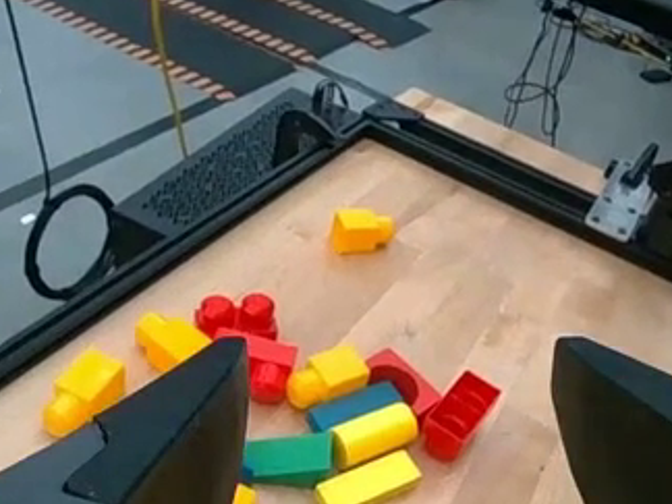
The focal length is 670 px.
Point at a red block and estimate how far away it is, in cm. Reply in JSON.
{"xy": [451, 424], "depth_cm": 48.7}
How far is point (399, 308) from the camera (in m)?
0.611
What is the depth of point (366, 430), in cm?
46.4
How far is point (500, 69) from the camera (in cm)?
318.1
